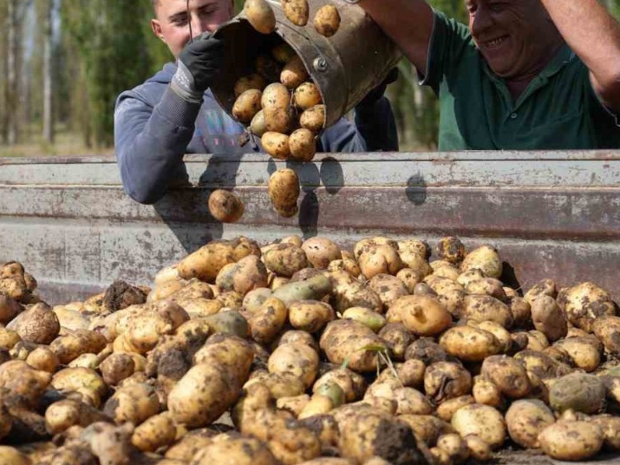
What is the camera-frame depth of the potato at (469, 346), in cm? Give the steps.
Opposite edges: (446, 330), (495, 354)
Real span across the view ≈ 14.7 cm
Apparent span = √((495 − 446)² + (354 − 330)²) = 55 px
Focal length ≈ 1020 px
Depth = focal length × real span ÷ apparent span = 1020 × 14.7 ÷ 55 = 272.6 cm
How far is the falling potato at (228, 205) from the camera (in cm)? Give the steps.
Opposite edges: (207, 205), (244, 205)
Real span across the view ≈ 14.1 cm
Apparent span = 244 − 207 = 37 px
Depth = focal length × real span ÷ apparent span = 1020 × 14.1 ÷ 37 = 388.7 cm
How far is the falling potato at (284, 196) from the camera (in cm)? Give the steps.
Opposite edges: (284, 168), (284, 217)
Real span across the view ≈ 18.0 cm
Apparent span = 217 − 168 = 49 px
Depth = focal length × real span ÷ apparent span = 1020 × 18.0 ÷ 49 = 374.7 cm
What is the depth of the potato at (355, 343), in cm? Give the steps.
Opposite edges: (319, 340), (380, 361)
Real span across the view ≈ 17.6 cm
Apparent span = √((380 − 319)² + (361 − 340)²) = 65 px
Depth = focal length × real span ÷ apparent span = 1020 × 17.6 ÷ 65 = 276.2 cm
